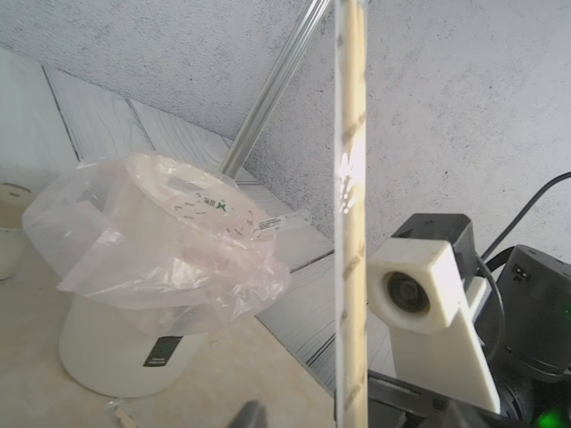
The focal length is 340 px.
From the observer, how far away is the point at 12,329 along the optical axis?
46.8cm

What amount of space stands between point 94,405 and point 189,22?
0.56 meters

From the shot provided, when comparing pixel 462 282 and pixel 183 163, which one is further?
pixel 183 163

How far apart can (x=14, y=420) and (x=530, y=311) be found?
0.48 metres

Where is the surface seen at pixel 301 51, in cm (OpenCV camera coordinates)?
(4.6, -35.3, 80.0)

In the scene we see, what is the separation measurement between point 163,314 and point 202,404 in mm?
214

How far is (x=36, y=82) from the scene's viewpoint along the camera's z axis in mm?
545

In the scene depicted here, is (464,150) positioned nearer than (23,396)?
No

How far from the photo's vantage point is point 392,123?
68.7cm

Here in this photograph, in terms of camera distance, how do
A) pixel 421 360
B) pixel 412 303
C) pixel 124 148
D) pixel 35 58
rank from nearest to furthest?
pixel 412 303 < pixel 421 360 < pixel 35 58 < pixel 124 148

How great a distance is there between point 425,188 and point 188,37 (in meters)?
0.51

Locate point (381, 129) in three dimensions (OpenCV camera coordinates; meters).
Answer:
(0.210, -0.167, 0.701)

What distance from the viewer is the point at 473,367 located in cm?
12.9

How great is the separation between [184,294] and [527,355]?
30.0 centimetres

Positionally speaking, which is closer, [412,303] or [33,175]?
[412,303]

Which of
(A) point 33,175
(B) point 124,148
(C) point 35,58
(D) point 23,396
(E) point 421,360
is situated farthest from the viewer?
(B) point 124,148

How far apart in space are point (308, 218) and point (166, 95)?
36.3cm

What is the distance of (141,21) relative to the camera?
592mm

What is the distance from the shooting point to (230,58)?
2.416 feet

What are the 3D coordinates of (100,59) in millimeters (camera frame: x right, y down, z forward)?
(-274, -221, 587)

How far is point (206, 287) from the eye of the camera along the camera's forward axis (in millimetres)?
368

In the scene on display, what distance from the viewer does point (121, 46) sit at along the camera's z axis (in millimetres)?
595

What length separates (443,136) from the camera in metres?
0.63
